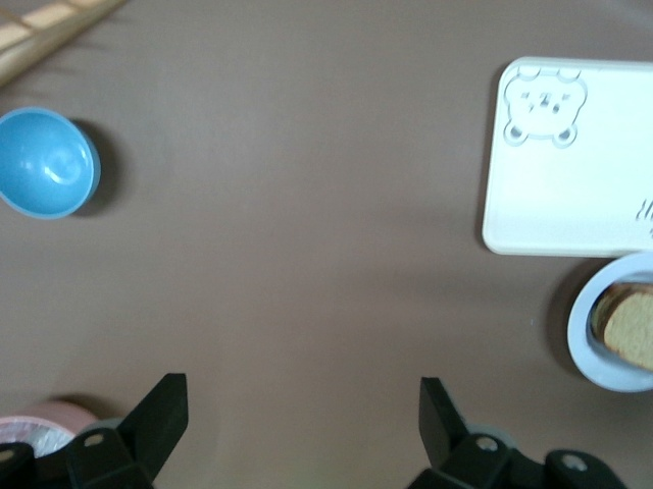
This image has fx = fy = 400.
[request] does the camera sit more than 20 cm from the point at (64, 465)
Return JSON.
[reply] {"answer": false}
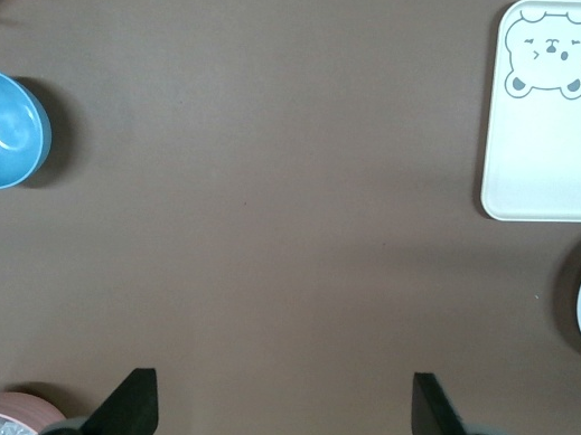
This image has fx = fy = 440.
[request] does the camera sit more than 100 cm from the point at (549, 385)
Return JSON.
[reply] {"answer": false}
